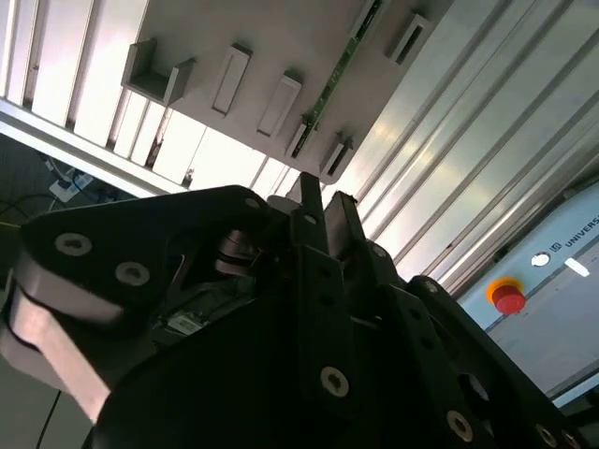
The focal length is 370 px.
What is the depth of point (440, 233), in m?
0.393
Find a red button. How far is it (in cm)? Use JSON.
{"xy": [508, 299], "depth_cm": 36.7}
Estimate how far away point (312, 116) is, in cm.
32.1
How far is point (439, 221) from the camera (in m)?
0.385
